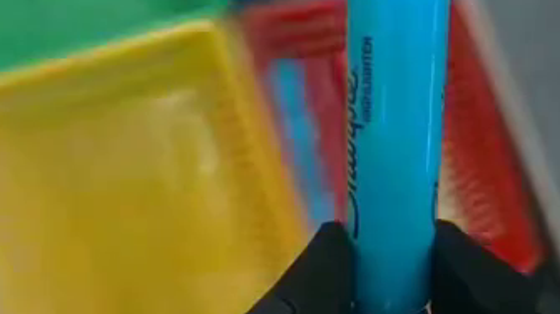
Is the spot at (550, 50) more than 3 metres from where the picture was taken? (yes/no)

No

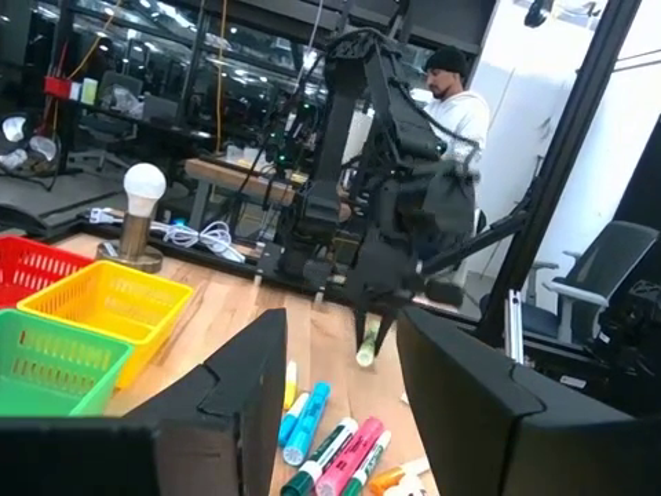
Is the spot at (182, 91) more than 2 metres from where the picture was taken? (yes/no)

Yes

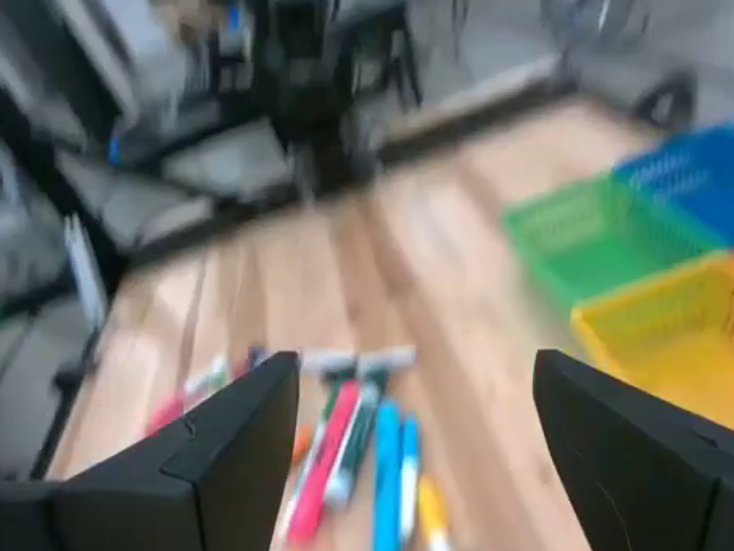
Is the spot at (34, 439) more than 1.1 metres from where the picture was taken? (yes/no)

No

